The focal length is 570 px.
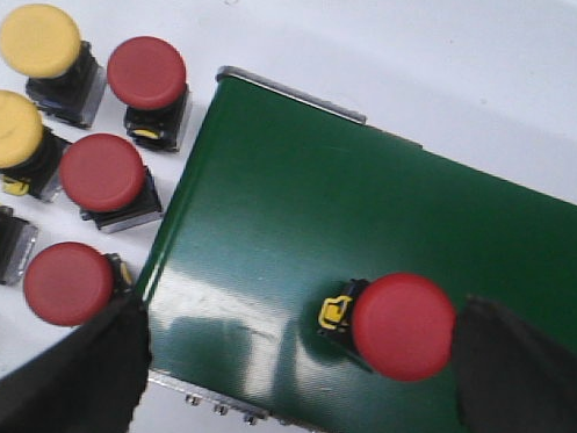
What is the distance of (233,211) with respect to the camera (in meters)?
0.278

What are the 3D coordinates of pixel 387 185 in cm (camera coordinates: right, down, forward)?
(5.1, -1.6, 29.0)

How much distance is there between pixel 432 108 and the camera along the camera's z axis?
374 millimetres

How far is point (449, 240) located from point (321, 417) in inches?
4.20

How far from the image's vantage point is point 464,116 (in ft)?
1.230

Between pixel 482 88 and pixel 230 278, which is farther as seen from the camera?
pixel 482 88

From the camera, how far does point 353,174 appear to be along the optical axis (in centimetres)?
28.9

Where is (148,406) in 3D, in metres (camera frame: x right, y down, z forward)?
(-0.078, 0.106, 0.324)

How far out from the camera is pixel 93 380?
0.095m

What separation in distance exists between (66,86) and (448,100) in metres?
0.235

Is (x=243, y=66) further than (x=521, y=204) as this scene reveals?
Yes

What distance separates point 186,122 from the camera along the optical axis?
344 millimetres

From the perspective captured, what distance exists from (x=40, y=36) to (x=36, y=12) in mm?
13

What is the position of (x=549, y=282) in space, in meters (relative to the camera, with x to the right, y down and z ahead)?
(0.133, 0.034, 0.289)

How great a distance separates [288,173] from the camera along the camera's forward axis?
0.934 feet

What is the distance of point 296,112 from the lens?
291 mm

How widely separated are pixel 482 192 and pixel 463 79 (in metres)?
0.119

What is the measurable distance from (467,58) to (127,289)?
0.265 metres

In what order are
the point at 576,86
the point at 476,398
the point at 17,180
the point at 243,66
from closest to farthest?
the point at 476,398 → the point at 17,180 → the point at 243,66 → the point at 576,86

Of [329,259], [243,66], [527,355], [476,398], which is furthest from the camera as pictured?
[243,66]

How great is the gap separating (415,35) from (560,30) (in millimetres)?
106

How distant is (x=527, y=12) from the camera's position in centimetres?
39.7

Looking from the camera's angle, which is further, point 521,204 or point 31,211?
point 31,211
